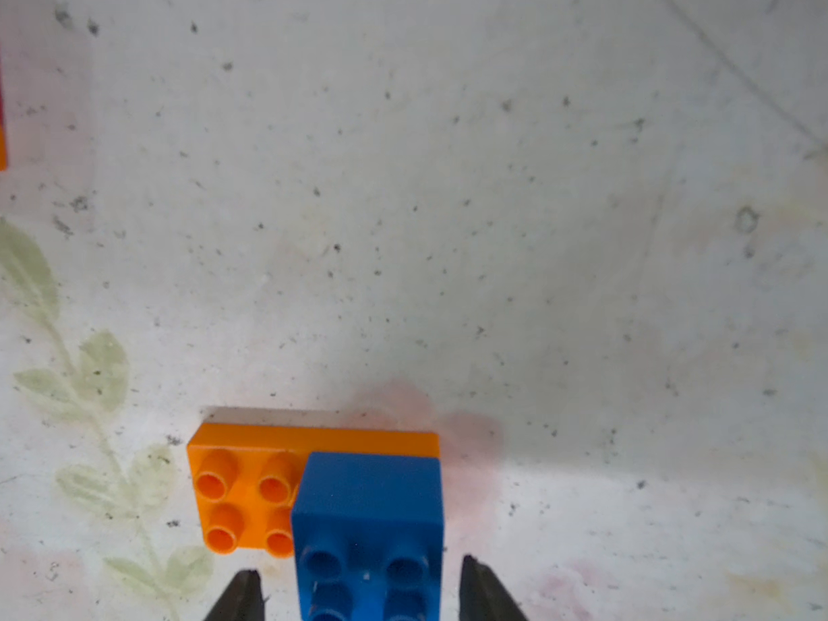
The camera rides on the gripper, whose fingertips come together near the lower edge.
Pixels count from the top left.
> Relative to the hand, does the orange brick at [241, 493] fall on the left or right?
Left
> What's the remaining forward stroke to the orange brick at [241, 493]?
About 24 millimeters
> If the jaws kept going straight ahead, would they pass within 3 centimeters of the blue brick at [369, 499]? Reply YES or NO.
YES
